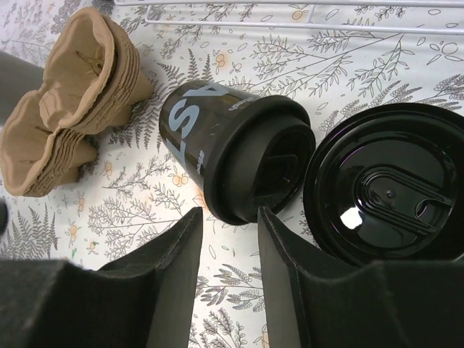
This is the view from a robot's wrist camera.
To get the lid seen at (384,197) more centred, should the arm rotate the camera a bit right? Answer: yes
After the wrist spins the camera half a turn around its viewing axis, where would the lid seen at (384,197) be relative to the black coffee cup seen at (243,145): left or right? Answer: left
